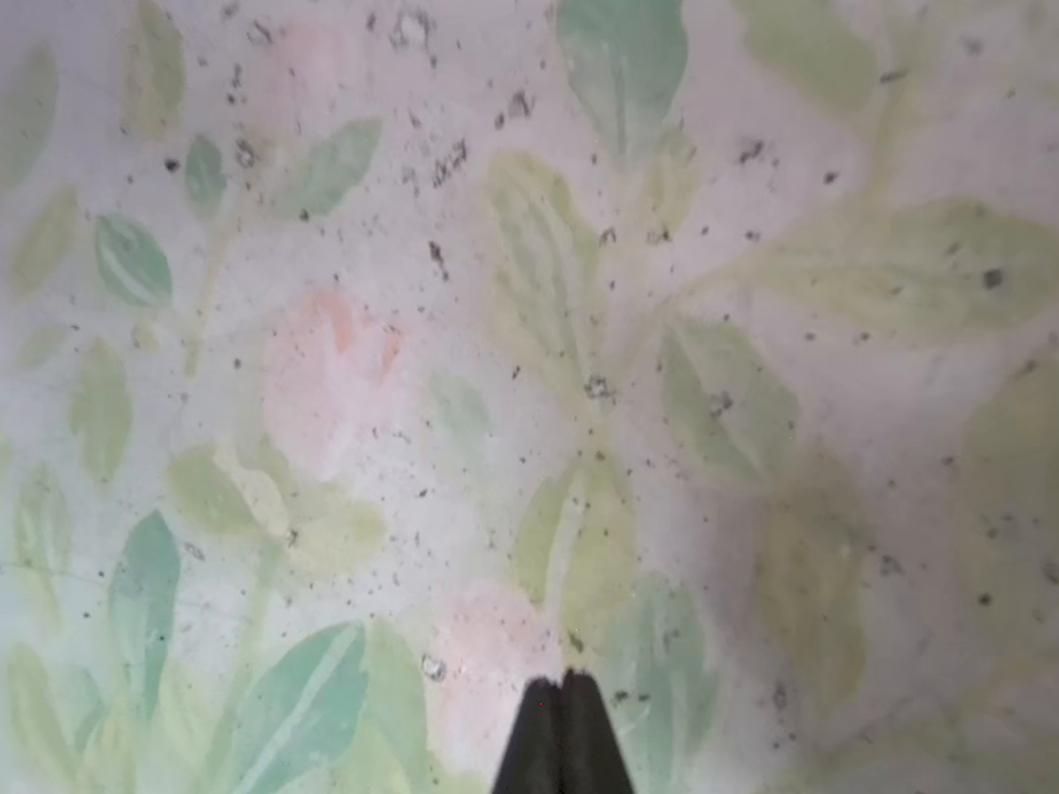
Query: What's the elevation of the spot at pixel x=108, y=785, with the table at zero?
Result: About 0.0 cm
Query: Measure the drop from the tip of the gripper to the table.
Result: About 4.8 cm
